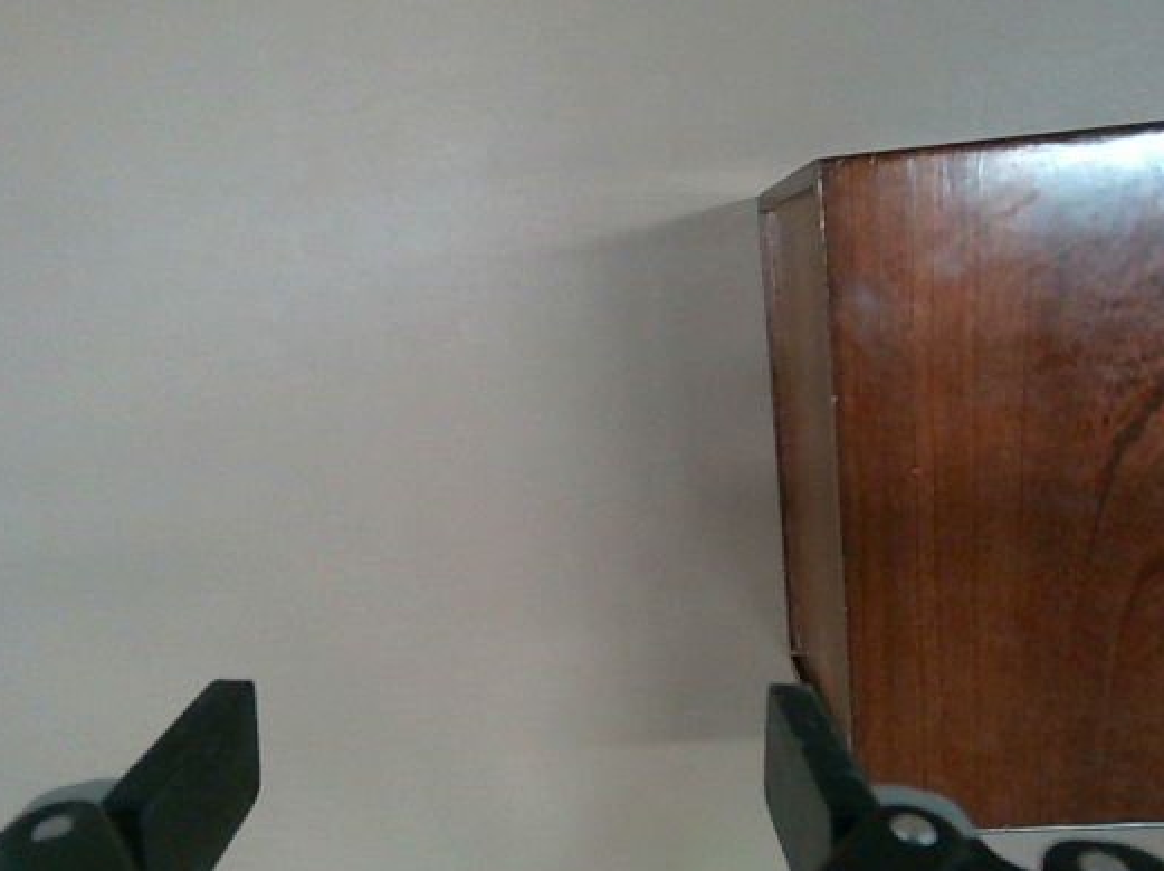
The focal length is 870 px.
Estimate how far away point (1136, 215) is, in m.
0.390
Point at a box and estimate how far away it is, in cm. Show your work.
Location: (1053, 481)
Opposite edges: (1016, 141), (1040, 824)
Apparent size = sqrt((1040 - 1016)^2 + (824 - 141)^2) = 683 px
Real size ≈ 33.8 cm
Depth = focal length * real size / apparent size = 870 * 33.8 / 683 = 43.1 cm
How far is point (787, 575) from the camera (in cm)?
63.2
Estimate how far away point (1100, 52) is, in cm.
57.4
